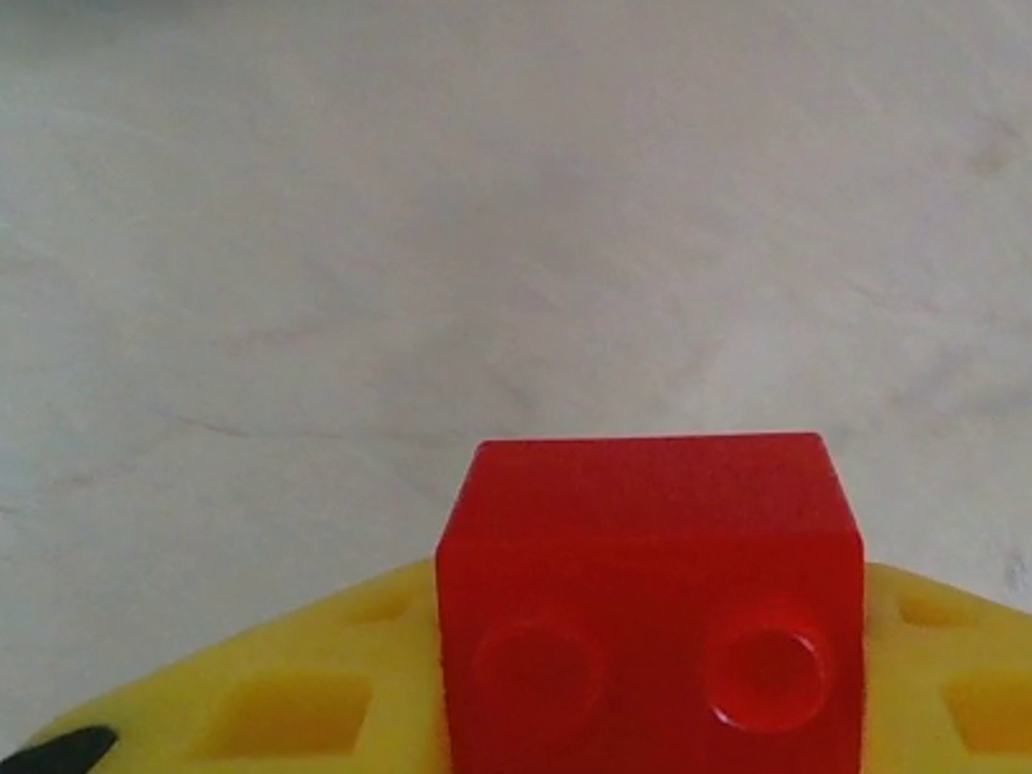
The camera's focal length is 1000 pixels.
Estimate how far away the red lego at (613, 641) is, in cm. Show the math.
Real size ≈ 3.0 cm
Endpoints: (442, 641), (860, 641)
Size in pixels = 860 − 442 = 418 px
Depth = focal length × real size / size in pixels = 1000 × 3.0 / 418 = 7.2 cm
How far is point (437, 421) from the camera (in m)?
0.187
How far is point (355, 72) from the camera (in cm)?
18.5
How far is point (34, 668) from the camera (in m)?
0.178
